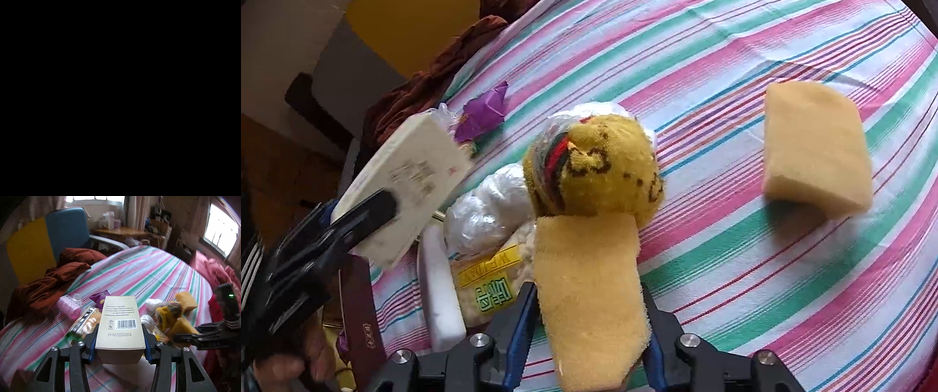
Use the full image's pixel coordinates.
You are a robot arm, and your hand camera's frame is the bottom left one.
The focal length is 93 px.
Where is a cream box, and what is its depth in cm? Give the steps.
Location: (120, 324)
Edges: (98, 329), (142, 330)
Size in the image = √((142 − 98)² + (330 − 329)²) = 44 px
Actual size ≈ 4.7 cm
Depth = focal length × actual size ÷ size in the image = 93 × 4.7 ÷ 44 = 9.9 cm
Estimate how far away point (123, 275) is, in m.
0.337
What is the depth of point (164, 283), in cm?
33.2
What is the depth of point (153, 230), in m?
1.175
